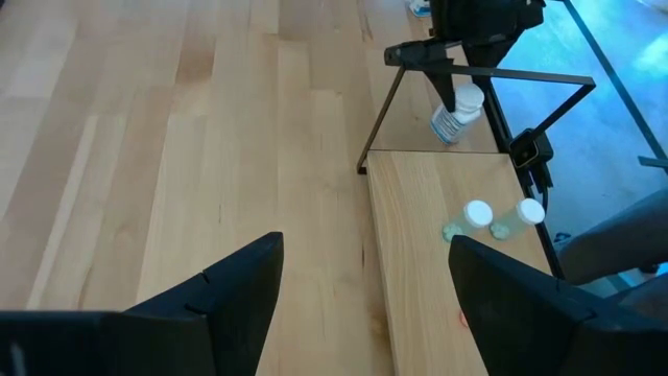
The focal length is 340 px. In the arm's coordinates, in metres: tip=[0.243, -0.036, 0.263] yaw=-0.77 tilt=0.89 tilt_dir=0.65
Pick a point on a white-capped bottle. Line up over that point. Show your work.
White-capped bottle: at (476, 217)
Spot straight below the gripper: (301, 344)
Gap right in the image ≈ 0.154 m
Gap up in the image ≈ 0.102 m
Image right, in the arm's axes = (cos(yaw), sin(yaw)) = (cos(-0.77), sin(-0.77)) = (0.718, -0.696)
Image up, in the arm's axes = (-sin(yaw), cos(yaw)) = (0.696, 0.718)
Move = gap right × image right + gap up × image up = 0.154 × (0.718, -0.696) + 0.102 × (0.696, 0.718) = (0.182, -0.034) m
Target = tip + move = (0.243, -0.036) + (0.182, -0.034) = (0.425, -0.070) m
Distance to move = √(0.182² + (-0.034)²) = 0.185 m
Already lined up (within 0.02 m)? 0.185 ≥ 0.02, so no
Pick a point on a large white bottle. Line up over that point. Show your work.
Large white bottle: at (451, 124)
Spot straight below the gripper: (301, 344)
Gap right in the image ≈ 0.191 m
Gap up in the image ≈ 0.279 m
Image right, in the arm's axes = (cos(yaw), sin(yaw)) = (cos(-0.77), sin(-0.77)) = (0.718, -0.696)
Image up, in the arm's axes = (-sin(yaw), cos(yaw)) = (0.696, 0.718)
Move = gap right × image right + gap up × image up = 0.191 × (0.718, -0.696) + 0.279 × (0.696, 0.718) = (0.331, 0.067) m
Target = tip + move = (0.243, -0.036) + (0.331, 0.067) = (0.574, 0.031) m
Distance to move = √(0.331² + 0.067²) = 0.338 m
Already lined up (within 0.02 m)? 0.338 ≥ 0.02, so no
